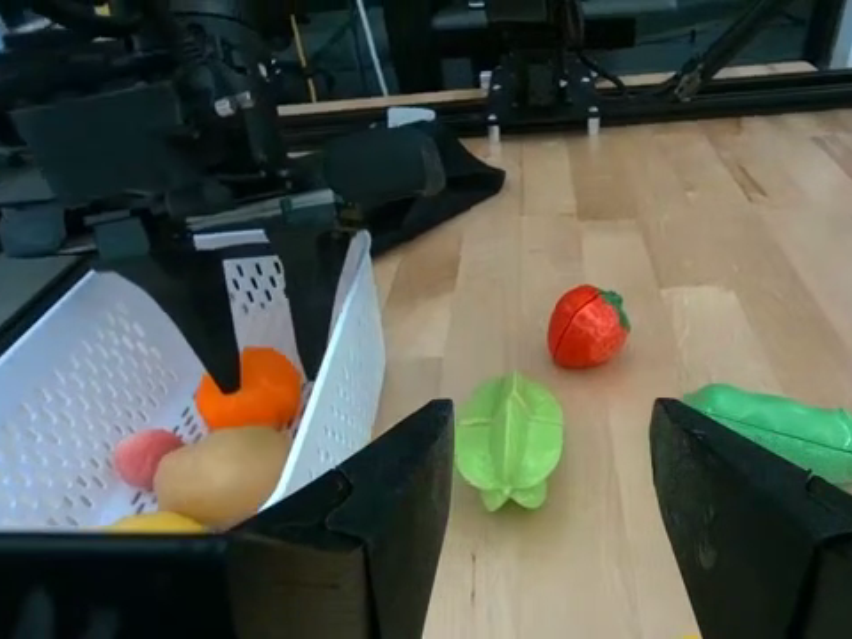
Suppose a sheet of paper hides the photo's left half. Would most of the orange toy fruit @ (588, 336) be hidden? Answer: No
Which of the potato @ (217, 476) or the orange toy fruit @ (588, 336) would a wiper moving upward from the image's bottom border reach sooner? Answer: The potato
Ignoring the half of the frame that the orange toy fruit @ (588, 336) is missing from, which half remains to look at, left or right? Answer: Right
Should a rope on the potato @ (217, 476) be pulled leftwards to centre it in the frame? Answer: No
